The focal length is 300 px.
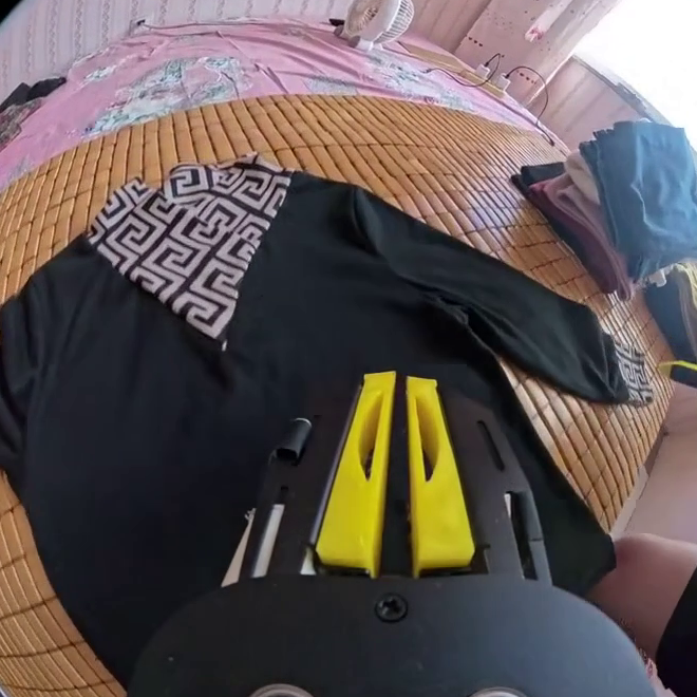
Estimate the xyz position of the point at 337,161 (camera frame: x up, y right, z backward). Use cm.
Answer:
(25.0, -2.4, -35.9)

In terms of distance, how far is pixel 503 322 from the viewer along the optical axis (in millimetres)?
288

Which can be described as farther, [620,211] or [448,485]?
[620,211]

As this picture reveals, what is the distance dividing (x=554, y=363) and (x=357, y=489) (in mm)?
325

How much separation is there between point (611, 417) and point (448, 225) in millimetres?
346

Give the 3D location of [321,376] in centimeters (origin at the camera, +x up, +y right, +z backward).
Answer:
(-2.2, -2.1, -23.2)

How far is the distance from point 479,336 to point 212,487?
276 mm

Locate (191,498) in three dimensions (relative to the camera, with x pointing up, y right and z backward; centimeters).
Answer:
(-9.9, -11.2, -17.6)

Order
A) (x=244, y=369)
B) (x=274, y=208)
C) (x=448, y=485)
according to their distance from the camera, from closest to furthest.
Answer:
(x=448, y=485) < (x=244, y=369) < (x=274, y=208)

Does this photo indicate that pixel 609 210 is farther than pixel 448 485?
Yes

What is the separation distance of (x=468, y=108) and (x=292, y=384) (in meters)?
0.823

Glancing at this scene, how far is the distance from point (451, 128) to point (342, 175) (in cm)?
34.6

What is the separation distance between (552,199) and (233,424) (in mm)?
549

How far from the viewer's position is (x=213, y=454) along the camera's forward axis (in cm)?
19.2

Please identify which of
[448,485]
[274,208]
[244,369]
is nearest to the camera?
[448,485]

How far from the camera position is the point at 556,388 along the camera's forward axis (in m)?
0.285

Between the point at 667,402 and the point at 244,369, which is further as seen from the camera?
the point at 667,402

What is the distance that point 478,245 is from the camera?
35.2 centimetres

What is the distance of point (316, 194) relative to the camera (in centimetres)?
30.9

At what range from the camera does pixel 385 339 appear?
25.9 centimetres

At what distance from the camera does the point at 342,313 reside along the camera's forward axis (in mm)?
259

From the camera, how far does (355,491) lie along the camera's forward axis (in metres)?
0.072

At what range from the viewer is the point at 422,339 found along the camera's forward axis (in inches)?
10.49
